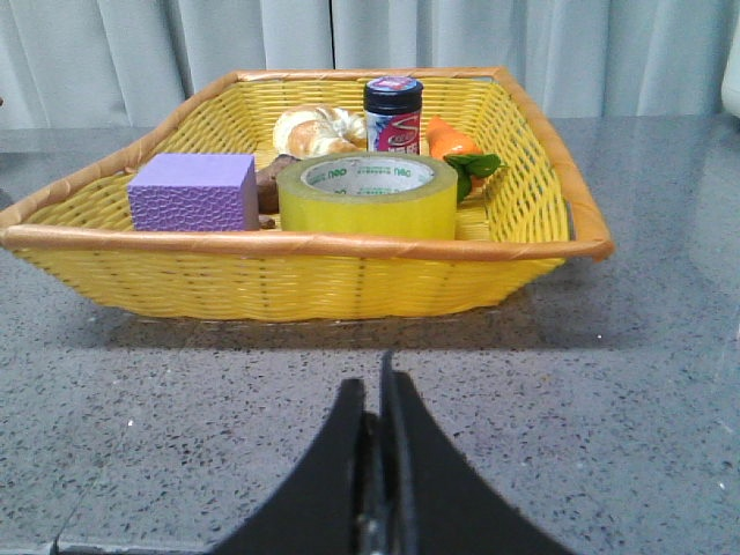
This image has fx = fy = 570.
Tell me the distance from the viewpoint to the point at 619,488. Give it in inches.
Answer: 7.9 inches
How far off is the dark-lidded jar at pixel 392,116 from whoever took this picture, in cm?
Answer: 45.3 centimetres
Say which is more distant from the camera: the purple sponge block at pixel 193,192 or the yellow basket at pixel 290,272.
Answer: the purple sponge block
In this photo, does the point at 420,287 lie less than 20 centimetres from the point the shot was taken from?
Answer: no
